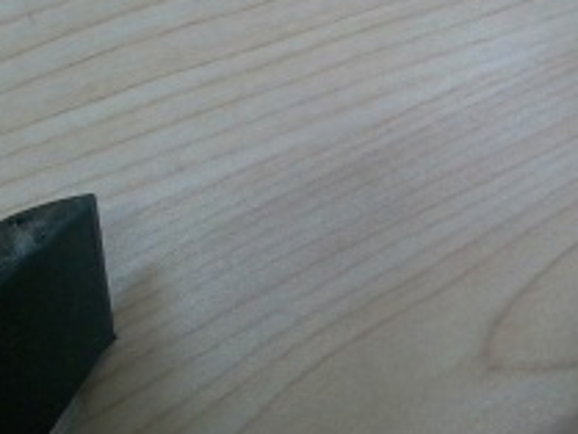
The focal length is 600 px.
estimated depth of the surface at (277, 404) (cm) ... 9.2
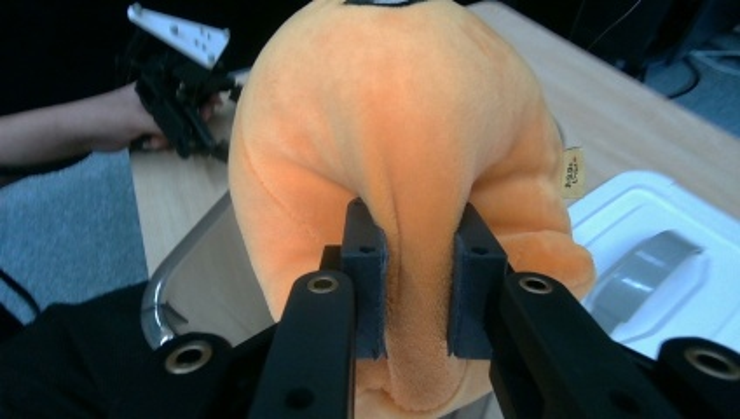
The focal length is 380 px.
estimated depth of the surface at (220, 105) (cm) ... 44.0
